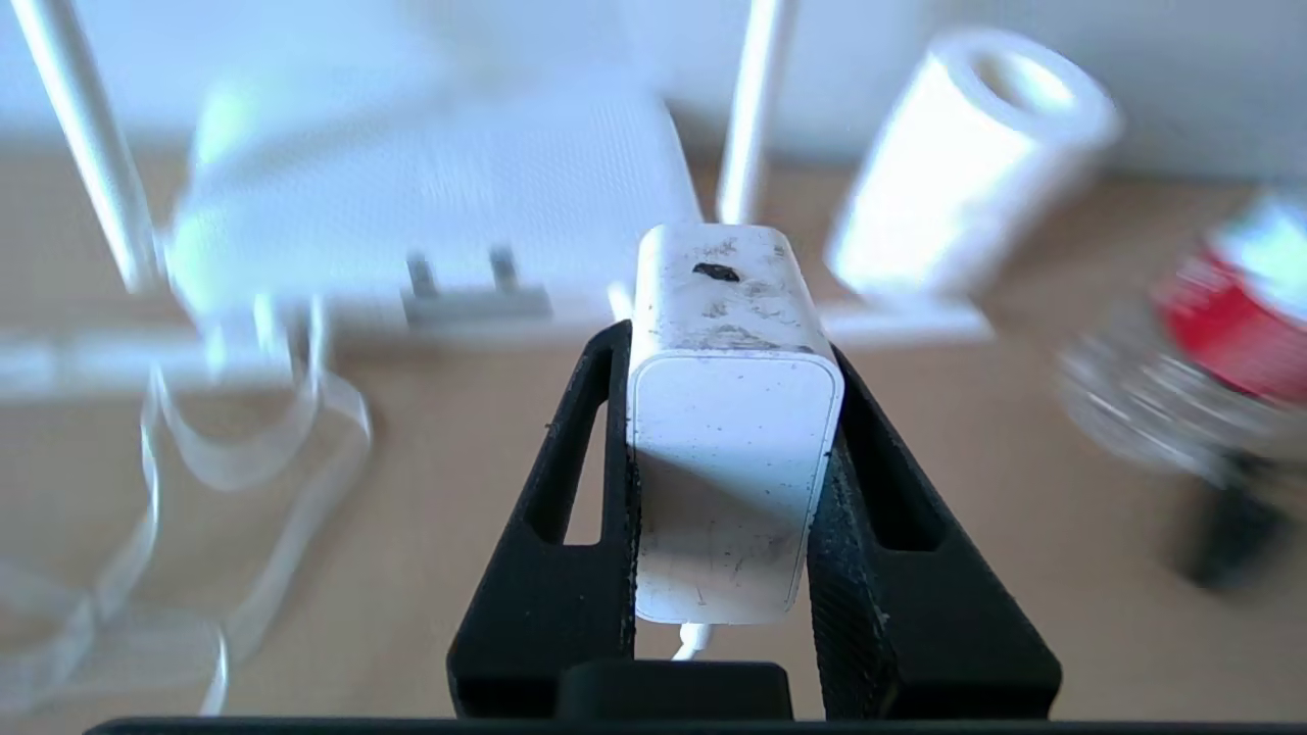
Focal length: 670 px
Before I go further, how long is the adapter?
around 7.2 centimetres
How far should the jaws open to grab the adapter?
About 3.0 centimetres across.
